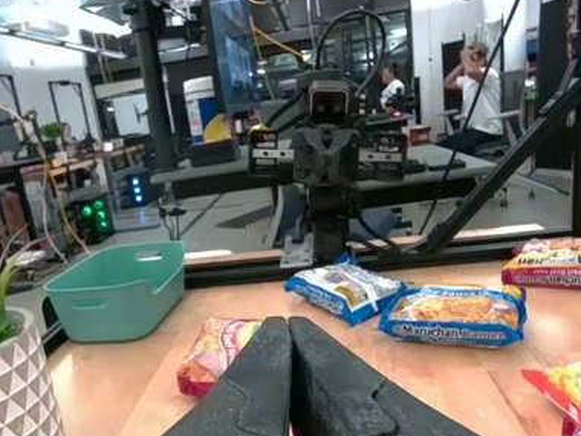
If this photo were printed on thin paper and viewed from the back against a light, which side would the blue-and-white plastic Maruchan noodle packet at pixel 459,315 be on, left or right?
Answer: Left.
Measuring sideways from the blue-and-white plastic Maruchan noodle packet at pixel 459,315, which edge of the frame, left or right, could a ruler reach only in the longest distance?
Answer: Left.
